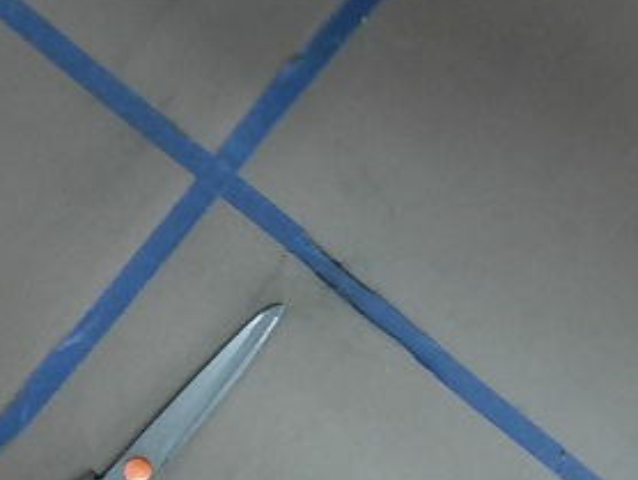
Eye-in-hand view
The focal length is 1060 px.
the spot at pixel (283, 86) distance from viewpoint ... 38 cm
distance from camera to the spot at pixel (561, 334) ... 38 cm
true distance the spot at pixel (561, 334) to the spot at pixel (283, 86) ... 13 cm
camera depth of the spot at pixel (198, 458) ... 40 cm
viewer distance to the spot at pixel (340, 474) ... 39 cm
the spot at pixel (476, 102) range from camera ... 38 cm
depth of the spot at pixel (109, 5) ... 38 cm
